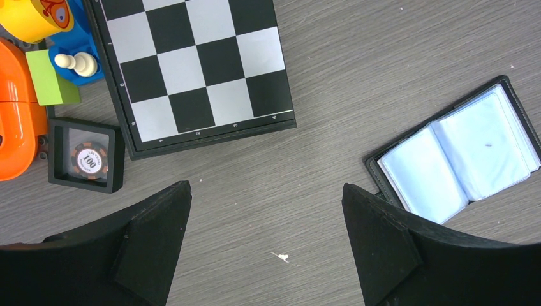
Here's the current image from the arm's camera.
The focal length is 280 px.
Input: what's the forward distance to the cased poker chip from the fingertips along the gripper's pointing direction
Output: approximately 10.5 cm
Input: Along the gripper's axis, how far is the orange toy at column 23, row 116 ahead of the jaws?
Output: approximately 11.8 cm
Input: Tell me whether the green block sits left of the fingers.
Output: yes
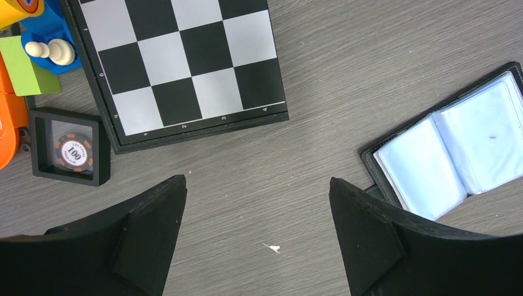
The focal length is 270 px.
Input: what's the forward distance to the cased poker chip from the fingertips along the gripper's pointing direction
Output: approximately 9.4 cm
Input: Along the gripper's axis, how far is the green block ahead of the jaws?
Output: approximately 11.9 cm
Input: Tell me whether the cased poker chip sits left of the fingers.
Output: yes
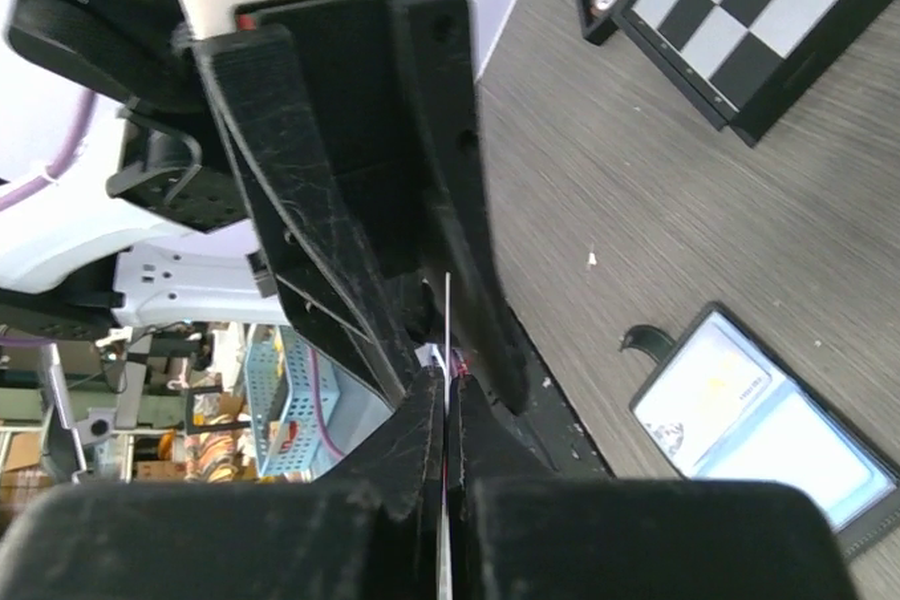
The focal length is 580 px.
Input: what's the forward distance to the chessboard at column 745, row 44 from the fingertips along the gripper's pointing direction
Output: approximately 26.6 cm
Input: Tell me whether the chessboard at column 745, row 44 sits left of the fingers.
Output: no
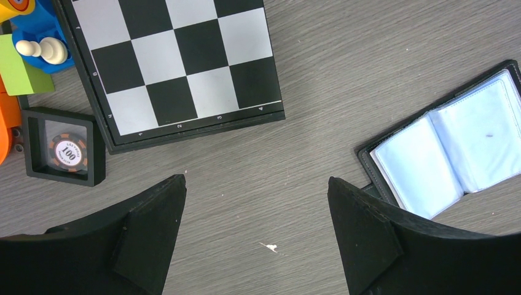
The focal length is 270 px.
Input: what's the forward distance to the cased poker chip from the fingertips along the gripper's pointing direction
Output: approximately 9.0 cm
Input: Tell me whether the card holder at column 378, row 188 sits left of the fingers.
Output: no
